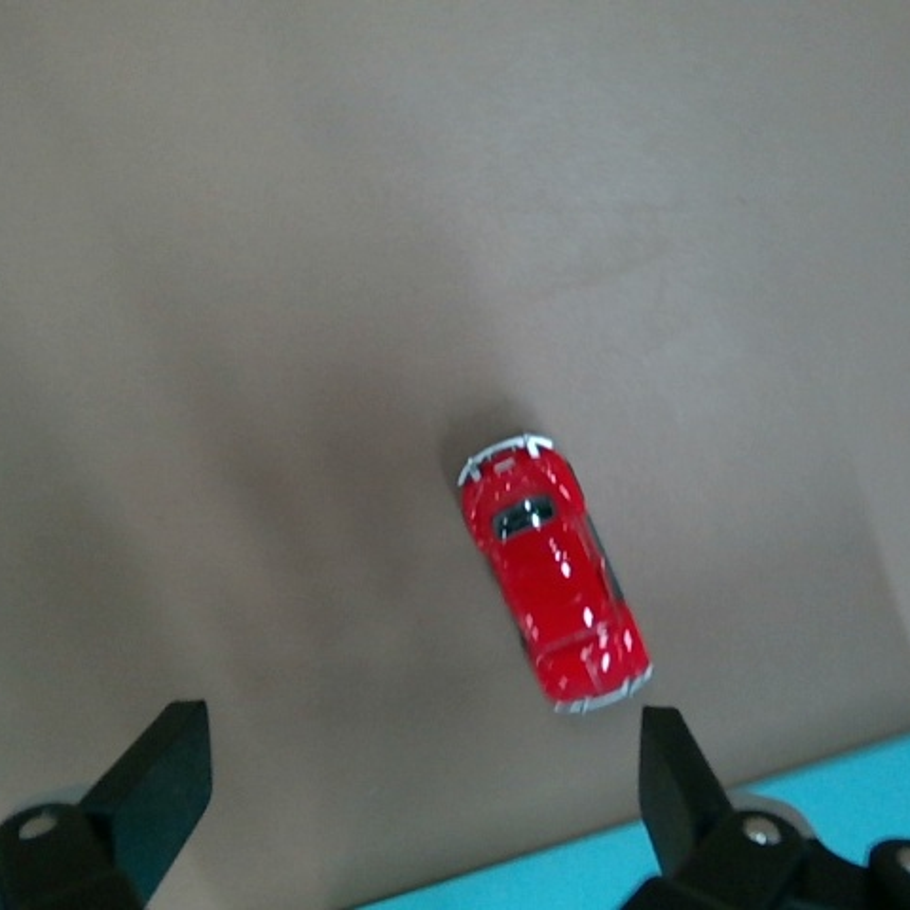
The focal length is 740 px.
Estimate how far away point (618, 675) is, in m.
0.265
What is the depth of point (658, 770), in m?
0.131
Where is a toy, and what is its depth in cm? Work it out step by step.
Location: (524, 501)
Edge pixels: (497, 442), (604, 704)
Span in the image = sqrt((604 - 497)^2 + (704 - 442)^2) = 283 px
Physical span ≈ 10.4 cm
Distance from the camera = focal length * physical span / span in the image = 740 * 10.4 / 283 = 27.2 cm
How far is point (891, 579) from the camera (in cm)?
28.9
